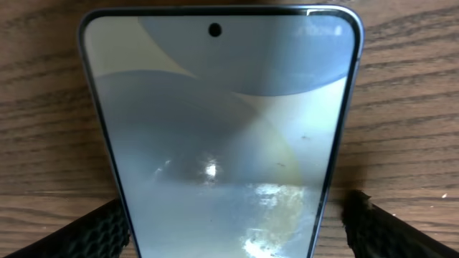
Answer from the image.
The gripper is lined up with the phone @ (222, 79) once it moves 0.001 m to the left and 0.056 m up.
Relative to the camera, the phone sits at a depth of 0.066 m.
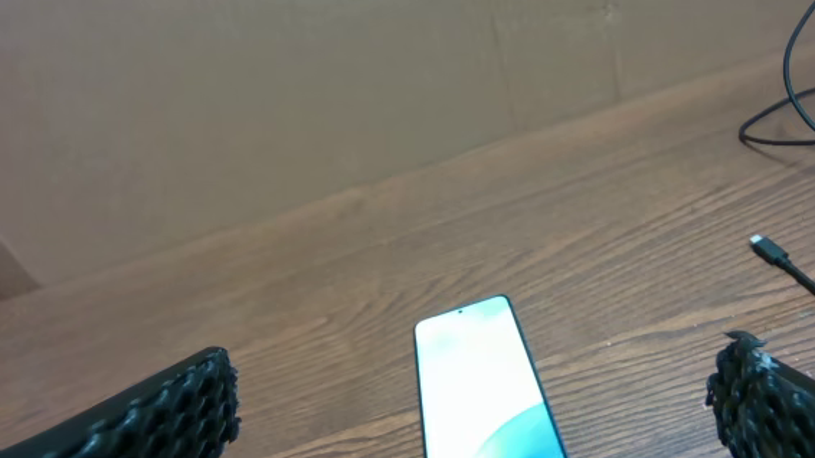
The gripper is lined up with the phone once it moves 0.016 m to the right and 0.159 m down.
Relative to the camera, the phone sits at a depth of 0.274 m.
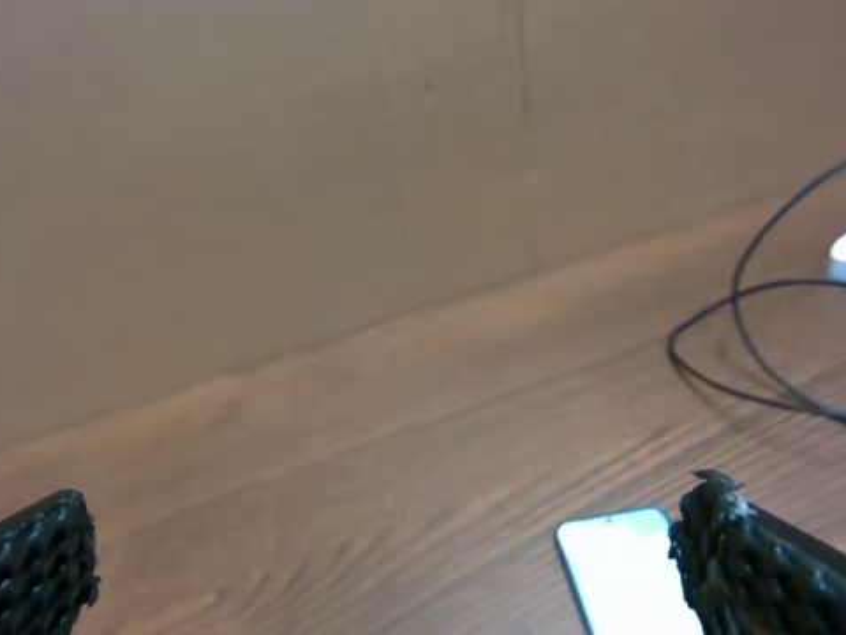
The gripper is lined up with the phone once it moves 0.162 m to the right and 0.230 m down.
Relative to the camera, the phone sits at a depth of 0.379 m.
